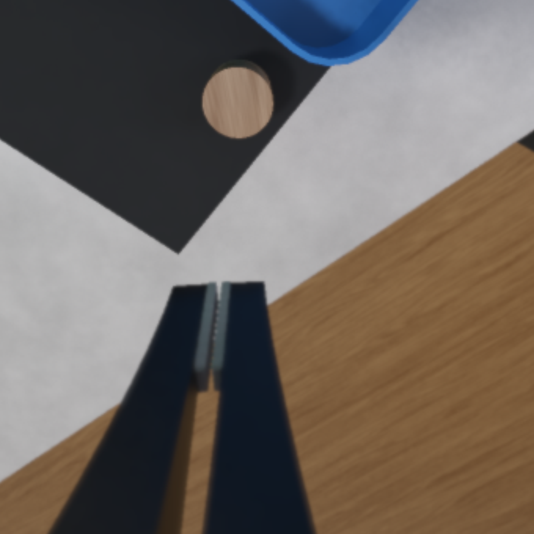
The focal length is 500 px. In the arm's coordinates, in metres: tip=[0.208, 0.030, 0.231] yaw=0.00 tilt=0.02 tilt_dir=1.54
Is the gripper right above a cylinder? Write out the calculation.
Cylinder: at (237, 99)
Going straight down, the gripper lands at: (243, 100)
Error right in the picture ≈ -0.003 m
Error up in the picture ≈ 0.000 m
Picture right, in the arm's axes = (cos(yaw), sin(yaw)) = (cos(0.00), sin(0.00)) = (1.000, 0.000)
Picture up, in the arm's axes = (-sin(yaw), cos(yaw)) = (0.000, 1.000)
Move = error right × picture right + error up × picture up = -0.003 × (1.000, 0.000) + 0.000 × (0.000, 1.000) = (-0.003, 0.000) m
Goal = tip + move = (0.208, 0.030) + (-0.003, 0.000) = (0.205, 0.030) m
Distance to move = √((-0.003)² + 0.000²) = 0.003 m
Lined up (within 0.02 m)? 0.003 < 0.02, so yes
